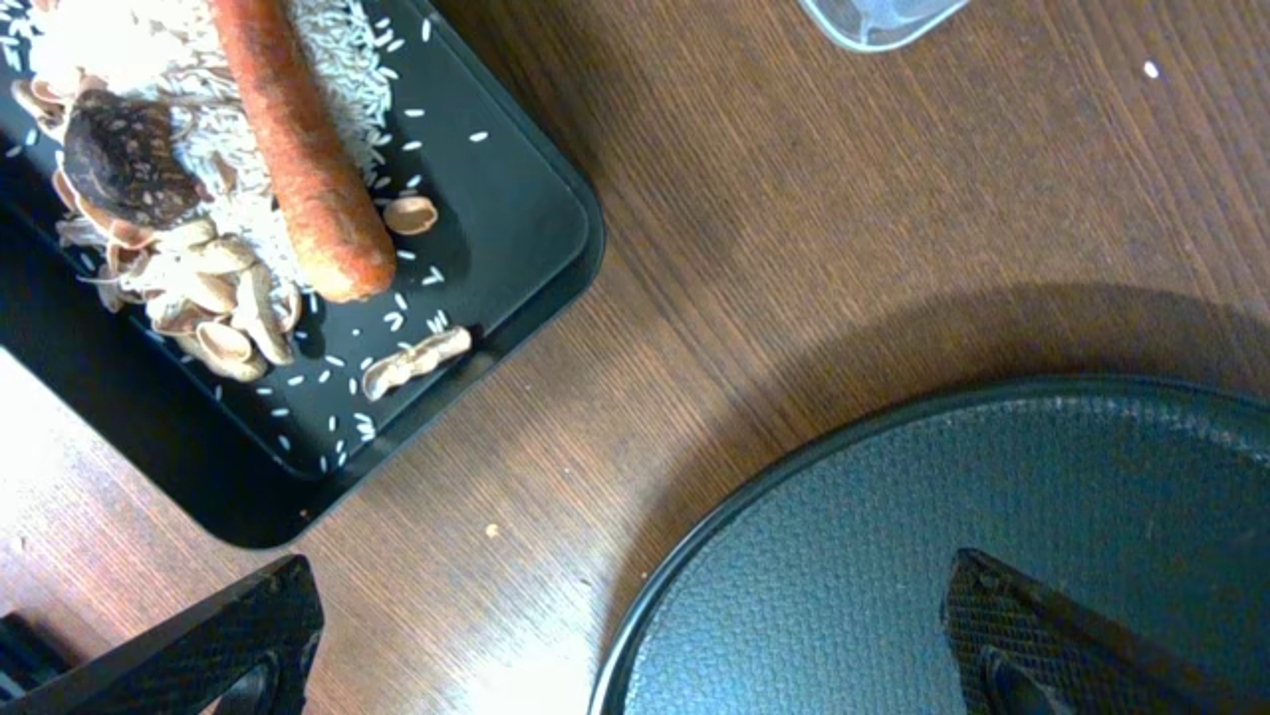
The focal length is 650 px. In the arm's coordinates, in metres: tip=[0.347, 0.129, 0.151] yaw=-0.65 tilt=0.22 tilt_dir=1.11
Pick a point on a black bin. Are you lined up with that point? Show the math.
Black bin: pixel (534, 217)
Where the gripper would land: (652, 346)
Offset right in the picture: about -0.044 m
Offset up in the picture: about 0.050 m
Picture right, in the arm's axes = (cos(yaw), sin(yaw)) = (cos(-0.65), sin(-0.65)) = (0.796, -0.605)
Picture up, in the arm's axes = (-sin(yaw), cos(yaw)) = (0.605, 0.796)
Move = offset right * picture right + offset up * picture up = -0.044 * (0.796, -0.605) + 0.050 * (0.605, 0.796) = (-0.005, 0.066) m
Goal = tip + move = (0.347, 0.129) + (-0.005, 0.066) = (0.342, 0.195) m
Length of the move = sqrt((-0.005)^2 + 0.066^2) = 0.066 m
Lined up (within 0.02 m)? 0.066 >= 0.02, so no
